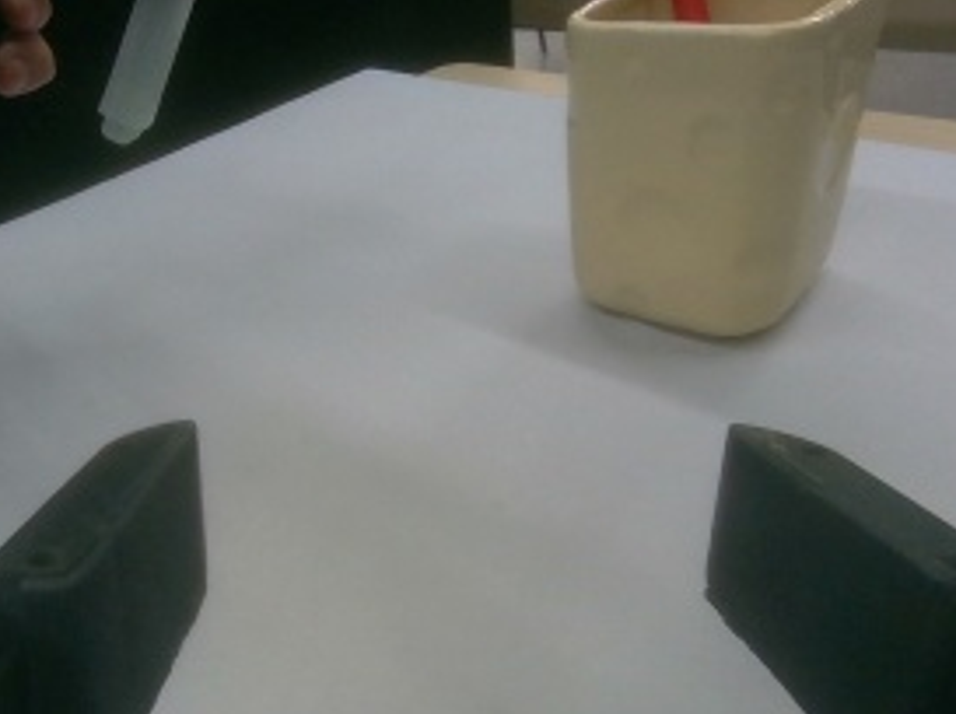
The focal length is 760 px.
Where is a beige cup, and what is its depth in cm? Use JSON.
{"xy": [716, 106], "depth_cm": 23.2}
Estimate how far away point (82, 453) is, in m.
0.297
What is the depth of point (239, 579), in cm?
23.4
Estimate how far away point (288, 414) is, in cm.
29.4
